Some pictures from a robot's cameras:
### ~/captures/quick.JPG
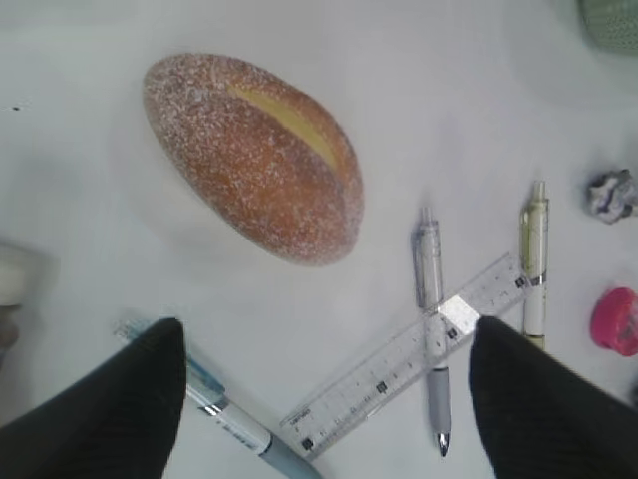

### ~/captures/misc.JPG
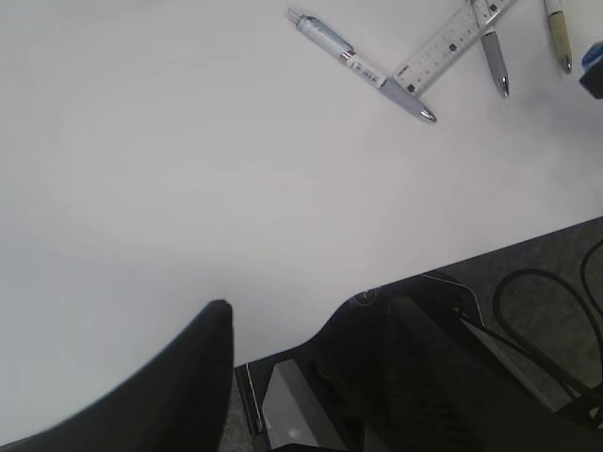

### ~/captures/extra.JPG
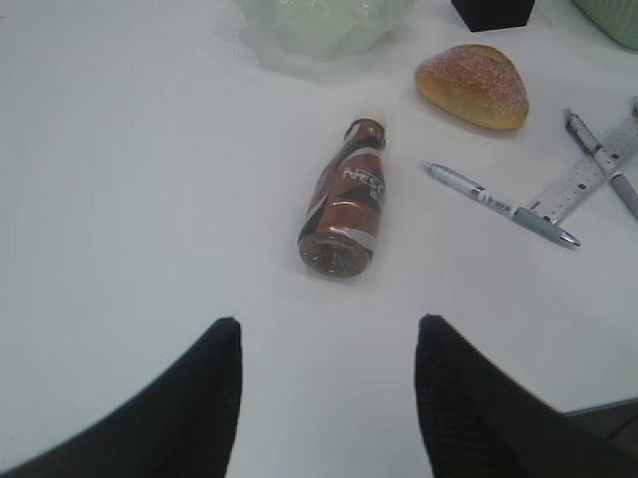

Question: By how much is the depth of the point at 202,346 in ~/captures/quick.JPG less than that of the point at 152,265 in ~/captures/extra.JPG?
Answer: 15.9 cm

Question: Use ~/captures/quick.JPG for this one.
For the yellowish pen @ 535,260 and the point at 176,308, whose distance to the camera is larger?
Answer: the yellowish pen @ 535,260

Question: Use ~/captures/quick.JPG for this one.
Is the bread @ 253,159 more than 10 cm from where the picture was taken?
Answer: yes

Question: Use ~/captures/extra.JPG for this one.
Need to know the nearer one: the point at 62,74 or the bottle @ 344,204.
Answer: the bottle @ 344,204

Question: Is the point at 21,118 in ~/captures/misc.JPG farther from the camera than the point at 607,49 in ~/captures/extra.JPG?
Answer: no

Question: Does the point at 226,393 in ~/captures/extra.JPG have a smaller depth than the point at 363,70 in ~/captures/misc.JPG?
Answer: yes

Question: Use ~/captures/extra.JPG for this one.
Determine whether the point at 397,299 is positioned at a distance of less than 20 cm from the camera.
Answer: no

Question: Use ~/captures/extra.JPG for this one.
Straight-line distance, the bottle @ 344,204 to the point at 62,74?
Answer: roughly 38.1 cm

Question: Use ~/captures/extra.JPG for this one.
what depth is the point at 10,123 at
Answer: roughly 49.7 cm

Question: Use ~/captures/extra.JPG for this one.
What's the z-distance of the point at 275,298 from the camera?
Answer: roughly 38.2 cm

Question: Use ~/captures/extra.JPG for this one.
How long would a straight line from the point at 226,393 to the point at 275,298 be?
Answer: roughly 28.0 cm

